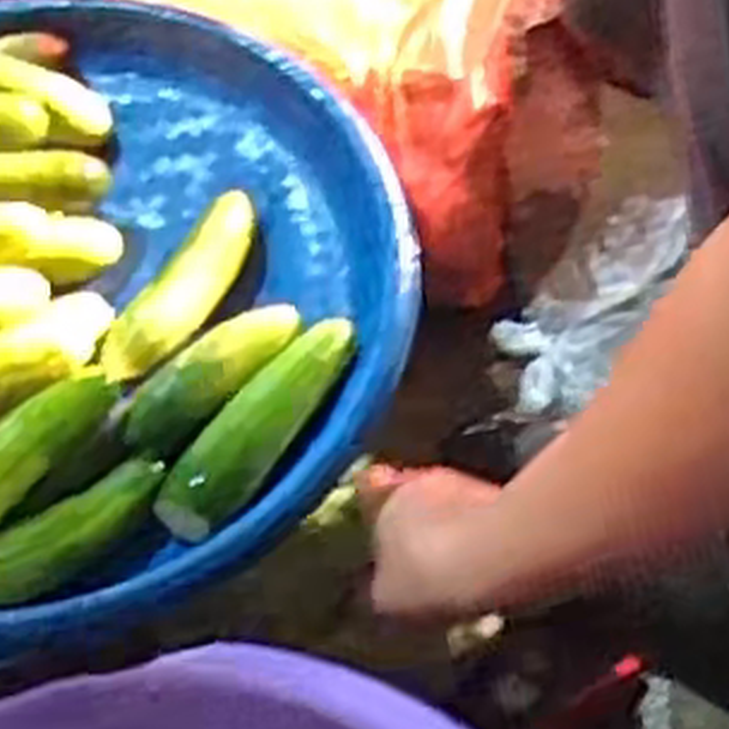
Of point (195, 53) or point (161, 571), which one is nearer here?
point (161, 571)

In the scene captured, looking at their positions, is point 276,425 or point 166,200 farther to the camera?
point 166,200

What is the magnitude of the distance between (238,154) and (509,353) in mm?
210

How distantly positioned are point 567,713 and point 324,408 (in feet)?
0.691

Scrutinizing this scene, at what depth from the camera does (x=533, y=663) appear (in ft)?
2.288

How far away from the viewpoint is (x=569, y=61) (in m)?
0.925

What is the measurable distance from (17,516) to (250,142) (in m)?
0.241

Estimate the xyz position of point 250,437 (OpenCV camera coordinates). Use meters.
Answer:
(-0.051, 0.033, 0.618)

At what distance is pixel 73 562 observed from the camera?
59.6 cm

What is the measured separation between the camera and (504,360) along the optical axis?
0.821m

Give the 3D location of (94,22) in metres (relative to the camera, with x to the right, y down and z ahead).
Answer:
(-0.150, -0.191, 0.752)

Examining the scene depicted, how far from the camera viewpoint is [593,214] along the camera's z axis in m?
0.865

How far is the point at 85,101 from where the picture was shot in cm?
73.1

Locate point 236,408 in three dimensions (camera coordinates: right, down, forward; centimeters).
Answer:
(-5.8, 2.0, 62.1)

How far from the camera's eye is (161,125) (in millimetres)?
752

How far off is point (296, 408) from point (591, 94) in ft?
1.384

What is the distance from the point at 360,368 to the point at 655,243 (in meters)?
0.295

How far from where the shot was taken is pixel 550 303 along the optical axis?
2.692 ft

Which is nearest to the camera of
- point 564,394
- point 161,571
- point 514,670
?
point 161,571

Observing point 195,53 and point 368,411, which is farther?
point 195,53

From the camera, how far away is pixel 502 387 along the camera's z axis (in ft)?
2.698

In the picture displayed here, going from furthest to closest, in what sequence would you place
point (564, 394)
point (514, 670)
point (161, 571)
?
1. point (564, 394)
2. point (514, 670)
3. point (161, 571)

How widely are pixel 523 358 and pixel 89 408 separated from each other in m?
0.299
